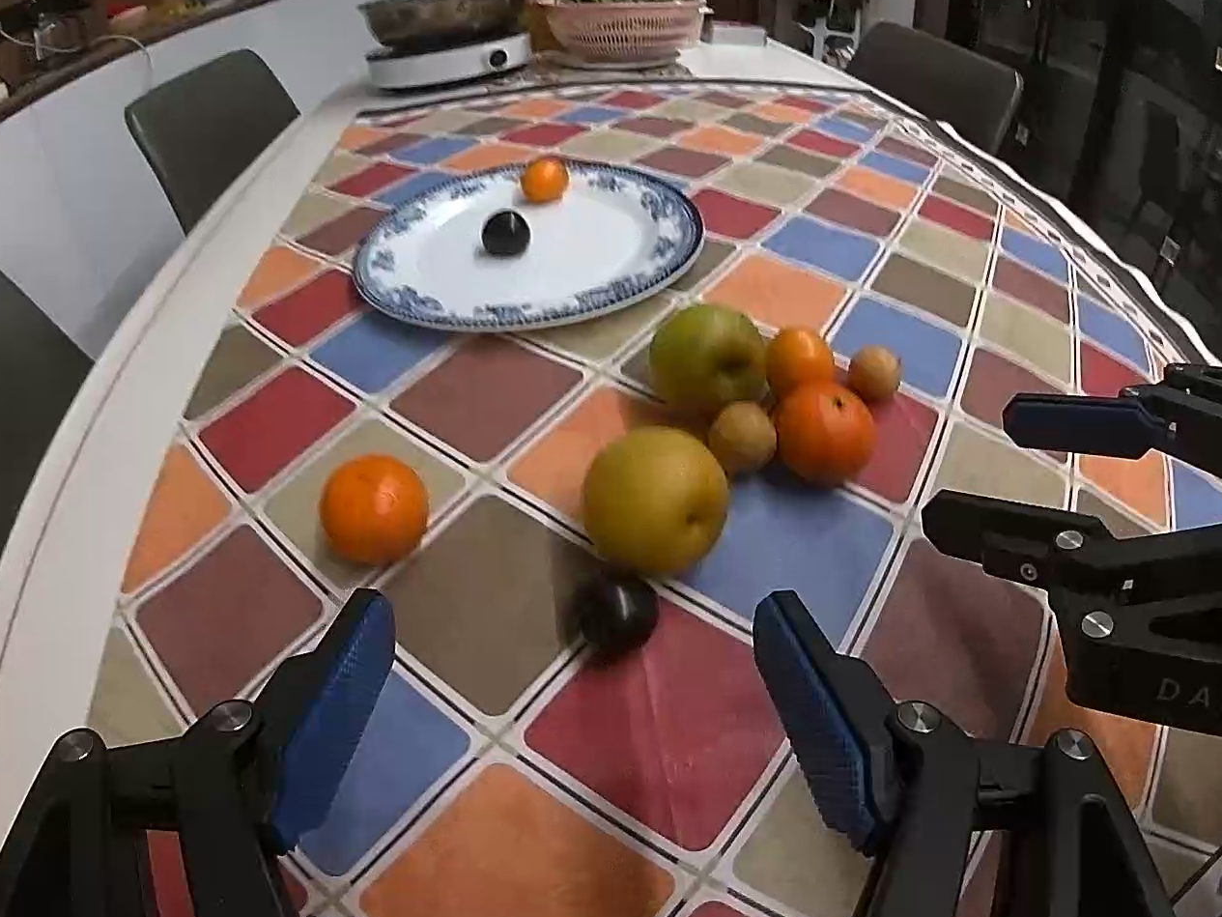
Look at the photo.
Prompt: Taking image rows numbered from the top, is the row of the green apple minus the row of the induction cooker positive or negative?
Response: positive

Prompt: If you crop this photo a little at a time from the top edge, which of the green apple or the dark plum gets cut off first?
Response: the green apple

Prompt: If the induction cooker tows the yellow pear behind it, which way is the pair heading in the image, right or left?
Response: left

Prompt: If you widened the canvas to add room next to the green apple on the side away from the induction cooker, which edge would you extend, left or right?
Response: right

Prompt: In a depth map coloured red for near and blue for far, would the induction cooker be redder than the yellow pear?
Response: no

